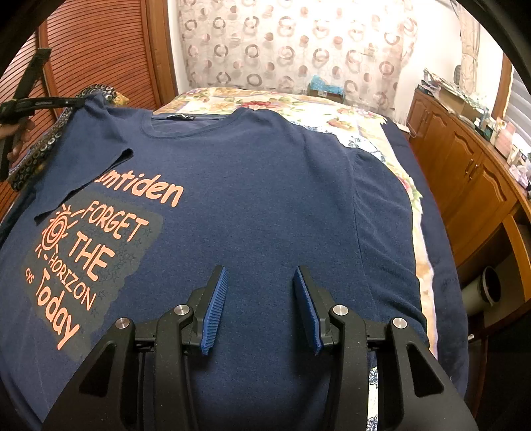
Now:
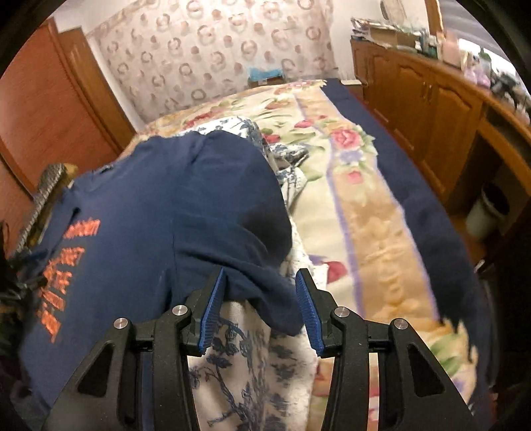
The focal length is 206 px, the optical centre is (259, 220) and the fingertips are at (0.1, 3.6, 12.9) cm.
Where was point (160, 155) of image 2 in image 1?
[283, 140]
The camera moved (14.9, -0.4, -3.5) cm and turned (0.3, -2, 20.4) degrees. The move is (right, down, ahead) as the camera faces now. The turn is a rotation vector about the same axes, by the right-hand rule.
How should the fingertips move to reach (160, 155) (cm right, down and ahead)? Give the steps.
In image 1: (283, 140)
Lens distortion: too large to triangulate
Estimated depth ≈ 26.0 cm
Right of the camera ≈ -14.3 cm
Down from the camera ≈ -9.3 cm
From the fingertips = (right, down, depth) - fingertips = (-14.3, -9.3, 26.0) - (0.1, 3.6, 12.9) = (-14.4, -12.9, 13.1) cm
Between the fingers? no
